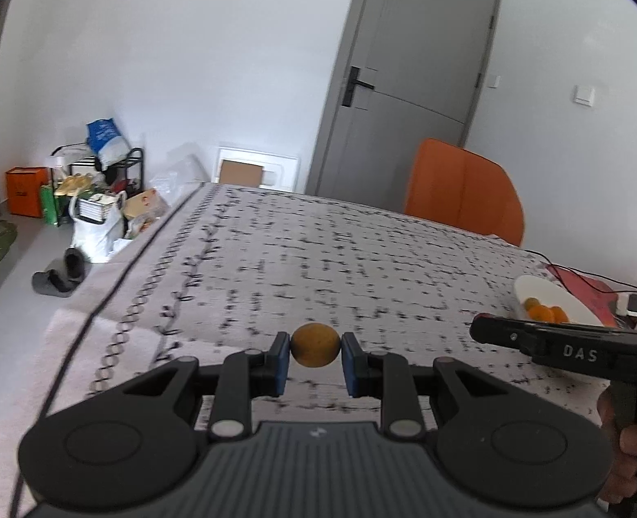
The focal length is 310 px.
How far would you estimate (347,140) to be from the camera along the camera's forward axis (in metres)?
1.63

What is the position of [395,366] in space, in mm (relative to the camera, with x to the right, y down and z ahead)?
(24, 34, 90)

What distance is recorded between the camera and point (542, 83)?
968 mm

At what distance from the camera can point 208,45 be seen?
1291 millimetres

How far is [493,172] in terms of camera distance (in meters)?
0.84

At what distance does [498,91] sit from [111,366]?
1.93 metres

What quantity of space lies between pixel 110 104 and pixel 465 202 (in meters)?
1.97

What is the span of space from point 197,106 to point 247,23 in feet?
1.83

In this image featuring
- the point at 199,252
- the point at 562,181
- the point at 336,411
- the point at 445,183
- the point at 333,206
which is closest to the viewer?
the point at 336,411

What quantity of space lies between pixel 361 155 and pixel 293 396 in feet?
5.47

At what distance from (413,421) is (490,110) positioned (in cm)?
189.0

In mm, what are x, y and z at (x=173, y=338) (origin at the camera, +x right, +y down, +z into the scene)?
(-105, 57, 197)

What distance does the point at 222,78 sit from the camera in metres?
1.40

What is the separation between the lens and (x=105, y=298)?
20.9 cm

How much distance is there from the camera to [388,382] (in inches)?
3.19

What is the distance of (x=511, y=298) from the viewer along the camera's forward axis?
371 millimetres

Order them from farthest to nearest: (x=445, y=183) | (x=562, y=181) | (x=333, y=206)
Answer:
(x=562, y=181) > (x=445, y=183) > (x=333, y=206)

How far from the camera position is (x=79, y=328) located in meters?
0.17

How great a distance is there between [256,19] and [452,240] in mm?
1570

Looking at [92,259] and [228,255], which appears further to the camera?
[92,259]

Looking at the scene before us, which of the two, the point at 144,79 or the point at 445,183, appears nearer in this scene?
the point at 445,183

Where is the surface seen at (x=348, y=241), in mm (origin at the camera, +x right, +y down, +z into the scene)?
(40, -24, 402)
